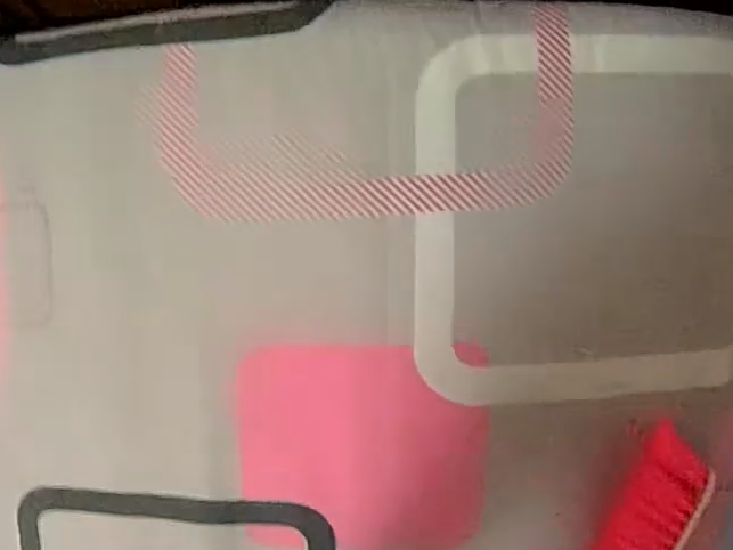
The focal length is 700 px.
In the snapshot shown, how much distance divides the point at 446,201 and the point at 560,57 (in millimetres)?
135

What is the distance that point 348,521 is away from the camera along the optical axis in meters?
0.531

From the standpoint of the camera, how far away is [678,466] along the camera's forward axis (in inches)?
19.11

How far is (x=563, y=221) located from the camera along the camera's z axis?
49.5 centimetres

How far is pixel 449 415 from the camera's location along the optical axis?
1.689 ft

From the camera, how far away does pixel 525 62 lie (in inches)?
18.74

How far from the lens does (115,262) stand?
0.510m

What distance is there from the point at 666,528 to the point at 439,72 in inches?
15.10

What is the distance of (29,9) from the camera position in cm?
47.8

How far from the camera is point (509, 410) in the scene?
0.510m

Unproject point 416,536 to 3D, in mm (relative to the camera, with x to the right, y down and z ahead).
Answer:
(45, 205, 529)

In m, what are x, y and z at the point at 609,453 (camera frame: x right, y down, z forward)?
(0.189, 0.132, 0.501)

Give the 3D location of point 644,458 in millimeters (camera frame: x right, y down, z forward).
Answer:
(218, 136, 495)

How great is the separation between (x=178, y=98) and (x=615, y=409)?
1.306 ft

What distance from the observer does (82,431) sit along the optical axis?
20.91 inches
